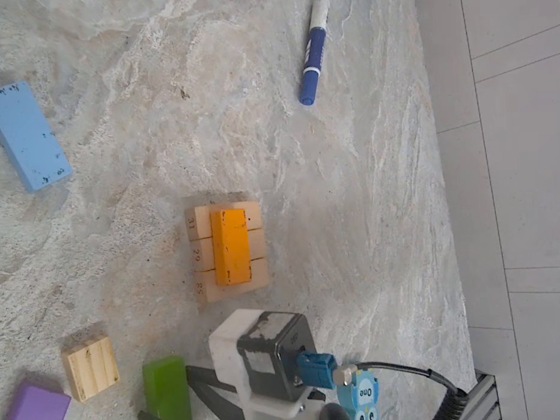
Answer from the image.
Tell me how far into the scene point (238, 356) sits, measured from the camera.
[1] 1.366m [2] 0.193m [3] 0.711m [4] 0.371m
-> 2
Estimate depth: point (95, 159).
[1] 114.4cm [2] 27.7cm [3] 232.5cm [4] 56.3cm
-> 2
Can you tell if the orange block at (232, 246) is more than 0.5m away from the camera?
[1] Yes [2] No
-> 2
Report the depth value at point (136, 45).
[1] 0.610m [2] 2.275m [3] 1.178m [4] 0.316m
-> 4
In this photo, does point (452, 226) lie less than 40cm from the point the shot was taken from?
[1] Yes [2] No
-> 2
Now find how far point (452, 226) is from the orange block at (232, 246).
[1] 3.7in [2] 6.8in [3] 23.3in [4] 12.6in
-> 3
